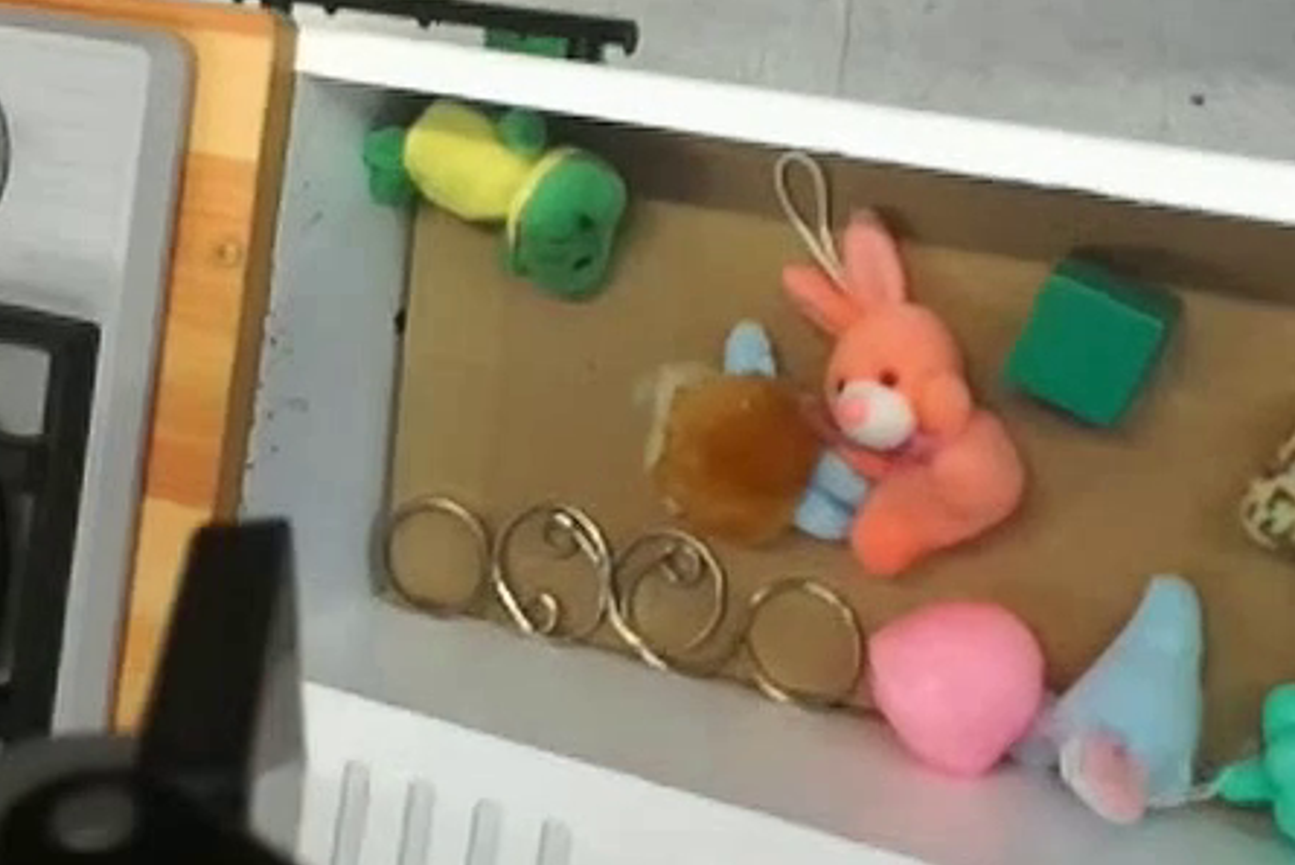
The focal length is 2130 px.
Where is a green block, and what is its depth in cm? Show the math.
Location: (1098, 316)
Edge pixels: (1062, 408), (1122, 276)
Span in pixels = √((1122 − 1062)² + (408 − 276)²) = 145 px
True span ≈ 3.5 cm
Depth = focal length × true span / span in pixels = 2130 × 3.5 / 145 = 51.4 cm
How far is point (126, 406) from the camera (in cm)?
55.4
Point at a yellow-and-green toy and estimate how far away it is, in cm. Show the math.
Location: (467, 155)
Edge pixels: (395, 126), (614, 241)
Span in pixels = √((614 − 395)² + (241 − 126)²) = 247 px
True span ≈ 6.8 cm
Depth = focal length × true span / span in pixels = 2130 × 6.8 / 247 = 58.6 cm
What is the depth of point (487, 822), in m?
0.520
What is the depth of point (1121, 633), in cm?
53.7
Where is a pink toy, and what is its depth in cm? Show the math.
Location: (958, 659)
Edge pixels: (871, 688), (1043, 688)
Span in pixels = 1043 − 871 = 172 px
True span ≈ 4.3 cm
Depth = focal length × true span / span in pixels = 2130 × 4.3 / 172 = 53.2 cm
